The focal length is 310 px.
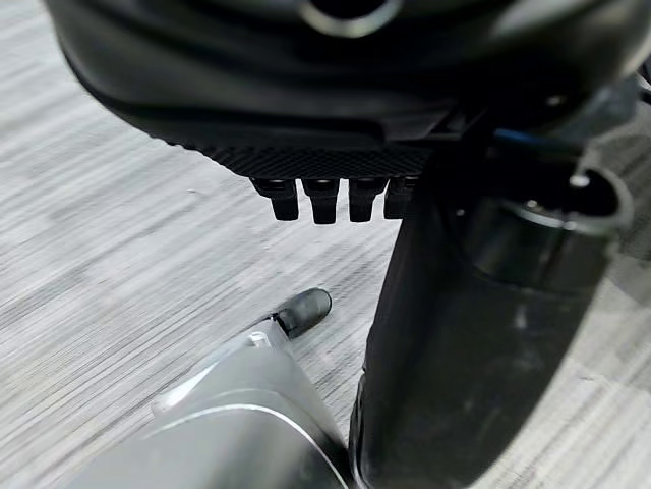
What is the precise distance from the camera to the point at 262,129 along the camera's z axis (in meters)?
0.058

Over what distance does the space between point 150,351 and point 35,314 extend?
8.90 inches

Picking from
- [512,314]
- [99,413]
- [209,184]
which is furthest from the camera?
[209,184]

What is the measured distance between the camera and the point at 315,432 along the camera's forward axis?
0.135m

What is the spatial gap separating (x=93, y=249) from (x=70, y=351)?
0.195m

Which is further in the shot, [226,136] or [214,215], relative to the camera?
[214,215]

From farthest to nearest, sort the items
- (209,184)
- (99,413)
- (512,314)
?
(209,184) > (99,413) > (512,314)

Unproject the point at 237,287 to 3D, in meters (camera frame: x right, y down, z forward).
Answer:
(-0.207, 0.063, 0.624)

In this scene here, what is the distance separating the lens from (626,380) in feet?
2.198

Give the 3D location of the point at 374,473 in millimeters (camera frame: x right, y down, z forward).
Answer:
(9, 54, 77)

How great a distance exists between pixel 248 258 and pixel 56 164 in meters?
0.456

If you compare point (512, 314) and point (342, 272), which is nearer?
point (512, 314)

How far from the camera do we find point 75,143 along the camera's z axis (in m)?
0.672

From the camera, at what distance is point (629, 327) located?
0.703m

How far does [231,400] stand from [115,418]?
0.549m

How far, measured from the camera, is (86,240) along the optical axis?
617mm

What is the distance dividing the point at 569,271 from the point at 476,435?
3.5 cm

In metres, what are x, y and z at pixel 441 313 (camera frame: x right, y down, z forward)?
(0.016, 0.009, 0.049)

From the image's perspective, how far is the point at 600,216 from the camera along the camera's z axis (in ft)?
0.132

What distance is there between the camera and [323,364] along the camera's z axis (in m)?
0.601

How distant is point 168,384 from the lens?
565 mm

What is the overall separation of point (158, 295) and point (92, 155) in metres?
0.352

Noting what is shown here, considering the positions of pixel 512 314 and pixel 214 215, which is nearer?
pixel 512 314
